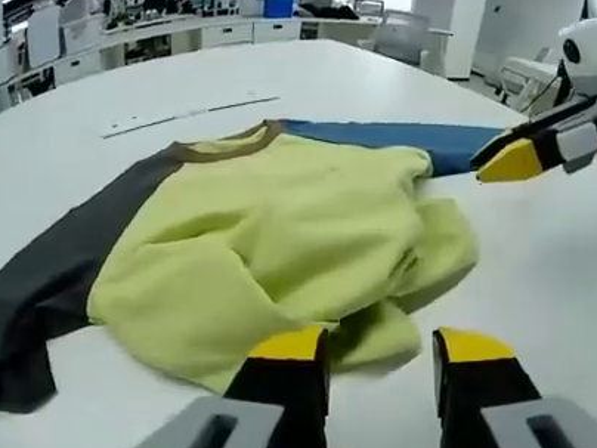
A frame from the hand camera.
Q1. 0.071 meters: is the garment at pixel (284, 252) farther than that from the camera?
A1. Yep.

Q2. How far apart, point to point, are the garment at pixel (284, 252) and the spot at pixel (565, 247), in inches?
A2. 9.6 inches.

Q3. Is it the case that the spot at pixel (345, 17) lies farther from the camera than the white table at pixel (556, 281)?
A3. Yep.

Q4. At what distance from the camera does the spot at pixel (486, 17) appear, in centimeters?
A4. 352.1 centimeters.

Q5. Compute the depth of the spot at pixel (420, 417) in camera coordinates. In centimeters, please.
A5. 12.6 centimeters.

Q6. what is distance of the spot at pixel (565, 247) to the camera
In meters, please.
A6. 0.203 meters.

